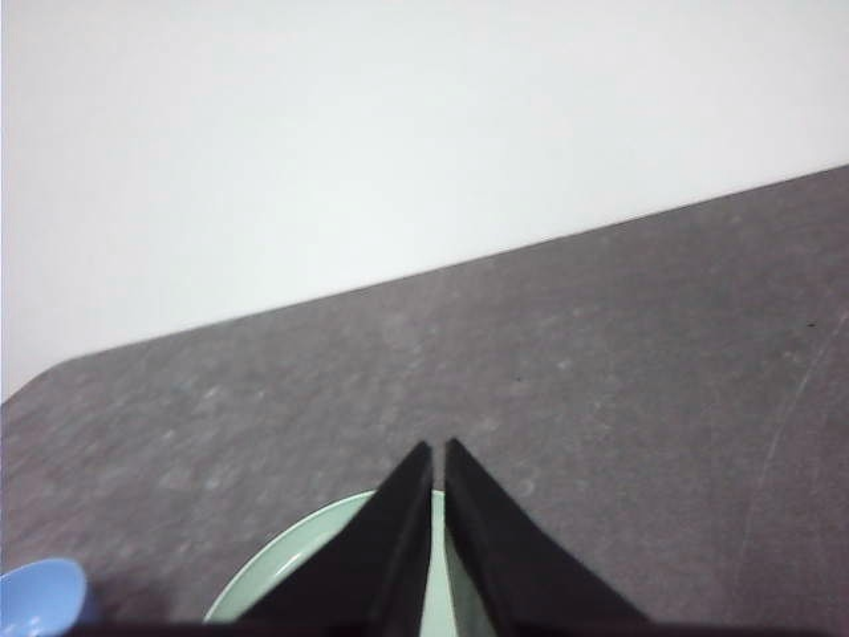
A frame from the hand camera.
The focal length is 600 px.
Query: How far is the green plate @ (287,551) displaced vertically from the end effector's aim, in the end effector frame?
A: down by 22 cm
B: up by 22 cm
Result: A
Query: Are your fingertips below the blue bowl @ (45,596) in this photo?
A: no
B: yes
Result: A
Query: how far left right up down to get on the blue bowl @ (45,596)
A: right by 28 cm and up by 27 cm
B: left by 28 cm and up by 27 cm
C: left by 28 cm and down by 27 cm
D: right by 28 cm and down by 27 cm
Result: C
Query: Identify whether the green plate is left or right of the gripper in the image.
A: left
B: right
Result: A
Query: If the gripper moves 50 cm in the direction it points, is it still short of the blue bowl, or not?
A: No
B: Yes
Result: A
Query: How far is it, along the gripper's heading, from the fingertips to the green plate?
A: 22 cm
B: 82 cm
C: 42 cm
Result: A
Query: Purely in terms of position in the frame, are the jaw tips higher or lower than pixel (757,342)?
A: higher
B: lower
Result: B
